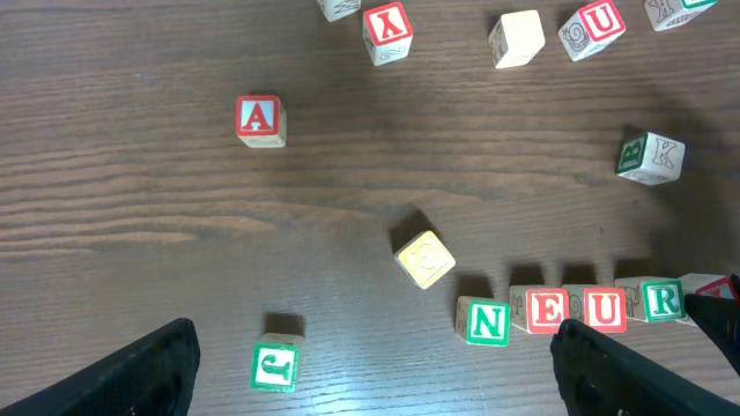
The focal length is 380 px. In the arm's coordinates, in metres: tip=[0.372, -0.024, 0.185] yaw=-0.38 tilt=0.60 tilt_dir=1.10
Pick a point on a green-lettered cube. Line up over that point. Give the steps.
Green-lettered cube: at (275, 362)
Spot straight below the gripper: (355, 289)
Offset right in the picture ~ -0.053 m
Offset up in the picture ~ -0.046 m
Picture right, in the arm's axes = (cos(yaw), sin(yaw)) = (cos(-0.38), sin(-0.38)) = (0.929, -0.371)
Picture up, in the arm's axes = (-sin(yaw), cos(yaw)) = (0.371, 0.929)
Move = offset right * picture right + offset up * picture up = -0.053 * (0.929, -0.371) + (-0.046) * (0.371, 0.929) = (-0.066, -0.023) m
Goal = tip + move = (0.372, -0.024) + (-0.066, -0.023) = (0.306, -0.047) m
Length of the move = sqrt((-0.066)**2 + (-0.023)**2) = 0.070 m
Lined up before moving (within 0.02 m)? 0.070 >= 0.02, so no
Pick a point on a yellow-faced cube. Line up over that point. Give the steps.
Yellow-faced cube: at (424, 259)
Spot straight below the gripper: (355, 289)
Offset right in the picture ~ 0.047 m
Offset up in the picture ~ 0.023 m
Picture right, in the arm's axes = (cos(yaw), sin(yaw)) = (cos(-0.38), sin(-0.38)) = (0.929, -0.371)
Picture up, in the arm's axes = (-sin(yaw), cos(yaw)) = (0.371, 0.929)
Move = offset right * picture right + offset up * picture up = 0.047 * (0.929, -0.371) + 0.023 * (0.371, 0.929) = (0.052, 0.004) m
Goal = tip + move = (0.372, -0.024) + (0.052, 0.004) = (0.424, -0.020) m
Length of the move = sqrt(0.052**2 + 0.004**2) = 0.052 m
Lined up before moving (within 0.02 m)? 0.052 >= 0.02, so no
